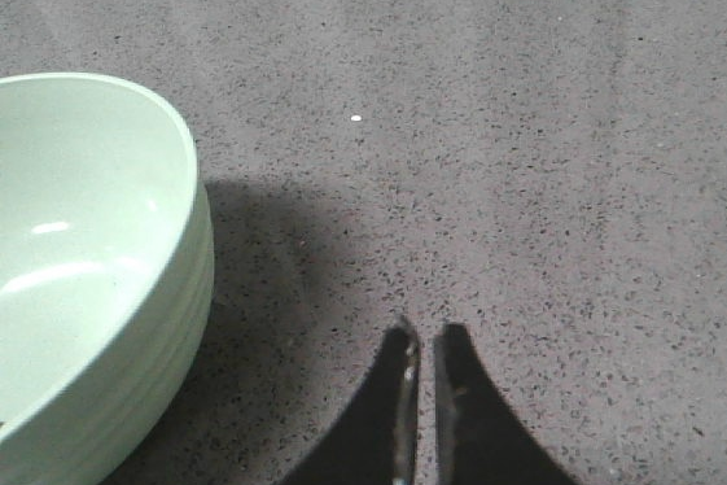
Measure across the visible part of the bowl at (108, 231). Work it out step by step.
Physical span ≈ 15.3 cm
Opposite edges: (106, 77), (106, 473)
Span in pixels = 473 - 77 = 396 px
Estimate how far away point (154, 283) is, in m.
0.183
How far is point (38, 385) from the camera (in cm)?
27.0
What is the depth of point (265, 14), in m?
0.495
